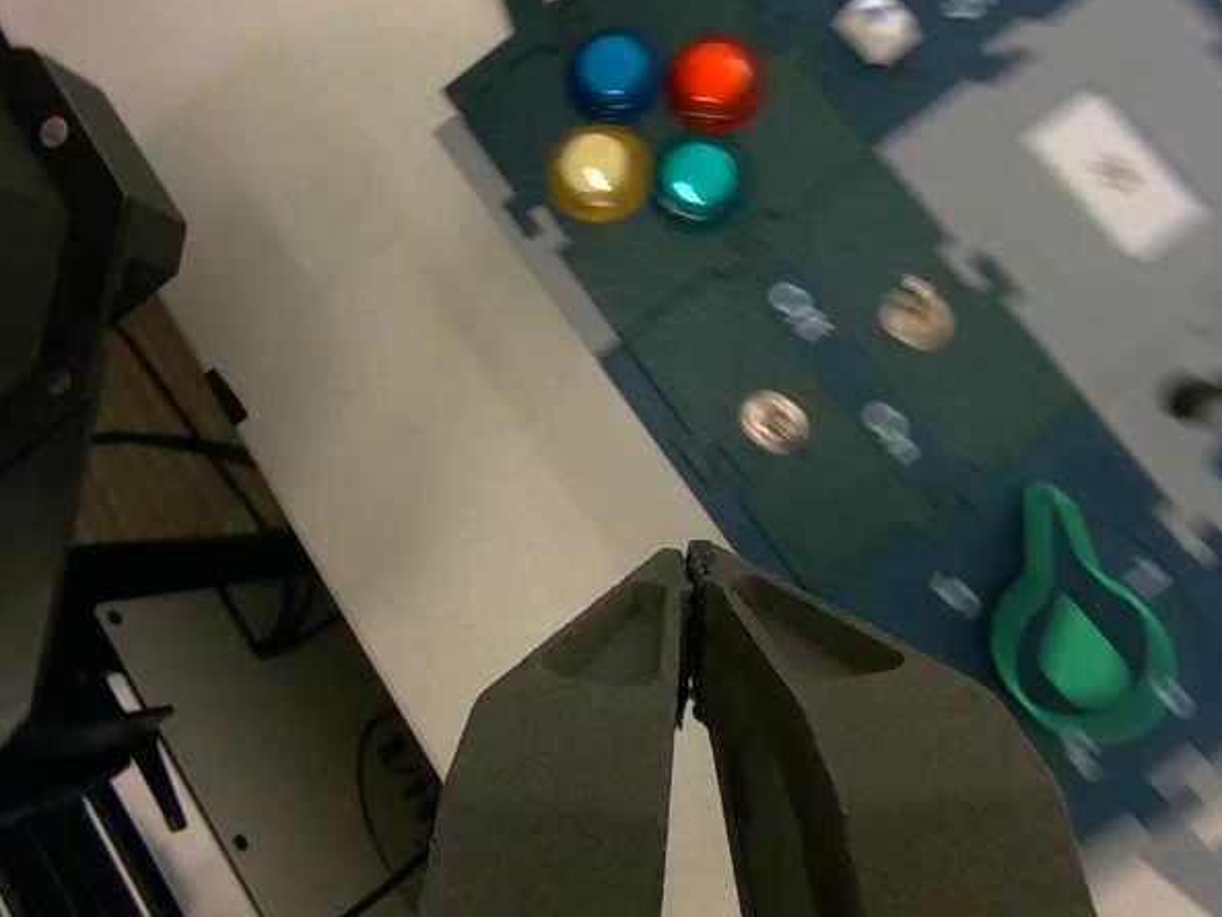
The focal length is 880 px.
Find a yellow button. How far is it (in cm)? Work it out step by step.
Location: (602, 174)
Endpoints: (553, 176), (648, 176)
Apparent size = 648 - 553 = 95 px
Real size ≈ 3.1 cm
Depth = focal length × real size / apparent size = 880 × 3.1 / 95 = 28.7 cm
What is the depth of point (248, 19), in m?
0.418
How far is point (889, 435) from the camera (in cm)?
26.5
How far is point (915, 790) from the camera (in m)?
0.071
